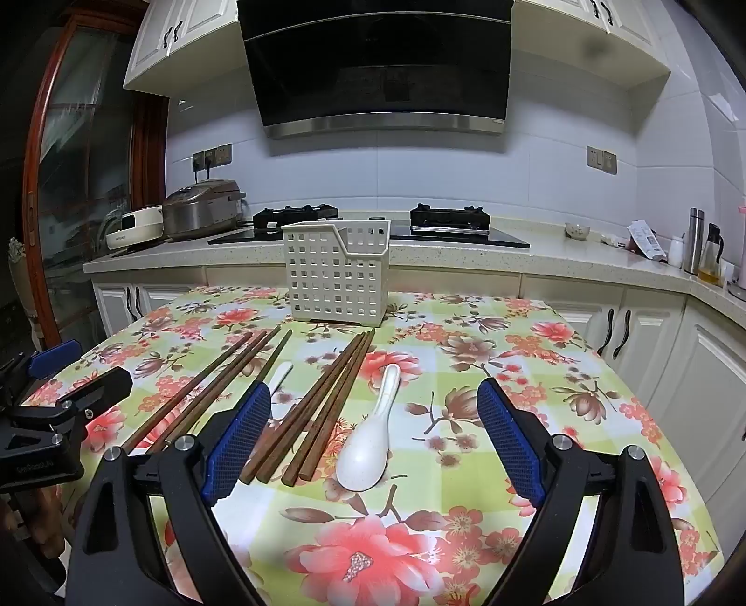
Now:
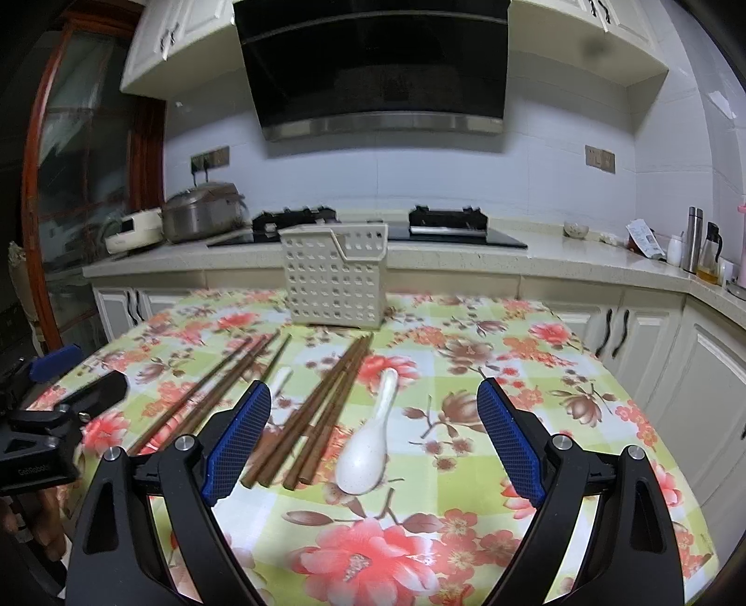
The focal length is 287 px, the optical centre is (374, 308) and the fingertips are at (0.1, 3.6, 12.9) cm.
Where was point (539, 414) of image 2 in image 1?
[542, 411]
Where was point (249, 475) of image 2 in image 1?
[248, 470]
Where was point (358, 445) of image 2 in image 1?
[359, 440]
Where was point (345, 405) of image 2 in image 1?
[346, 401]
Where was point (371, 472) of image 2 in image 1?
[373, 469]
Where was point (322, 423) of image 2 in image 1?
[323, 418]
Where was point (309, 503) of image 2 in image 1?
[309, 499]
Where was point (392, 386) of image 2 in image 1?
[394, 382]
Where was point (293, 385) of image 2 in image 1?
[293, 380]
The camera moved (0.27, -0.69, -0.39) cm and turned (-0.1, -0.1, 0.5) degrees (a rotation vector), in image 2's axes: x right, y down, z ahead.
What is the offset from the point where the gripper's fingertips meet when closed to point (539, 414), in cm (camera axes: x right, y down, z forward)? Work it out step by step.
Same point in image 1: (542, 411)
Lens distortion: too large to triangulate
Depth by eye ~ 23.7 cm
Right of the camera ~ 16.4 cm
Down from the camera ~ 10.6 cm
Offset = (right, down, depth) - fingertips = (16.4, 10.6, 23.7) - (0.1, 3.6, 12.9) = (16.3, 7.0, 10.8) cm
If I closed now, would that point be between the fingertips? no
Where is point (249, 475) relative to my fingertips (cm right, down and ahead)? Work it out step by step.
Same point in image 1: (248, 470)
Lens distortion: too large to triangulate
Depth by eye ~ 18.1 cm
Right of the camera ~ -9.8 cm
Down from the camera ~ 13.0 cm
Offset = (right, down, depth) - fingertips = (-9.8, 13.0, 18.1) - (0.1, 3.6, 12.9) = (-9.9, 9.4, 5.2) cm
If I closed now, would that point be between the fingertips? no
